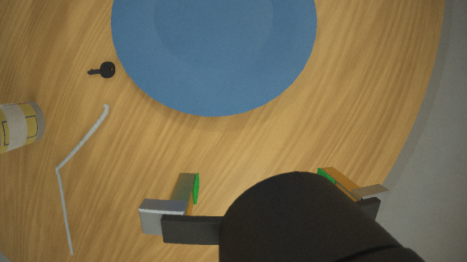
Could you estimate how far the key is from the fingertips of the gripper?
0.207 m
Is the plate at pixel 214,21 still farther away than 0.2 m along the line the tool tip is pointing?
No
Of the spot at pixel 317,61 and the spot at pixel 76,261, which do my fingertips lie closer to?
The spot at pixel 317,61
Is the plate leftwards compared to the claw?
Yes
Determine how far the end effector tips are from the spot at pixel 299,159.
0.123 m
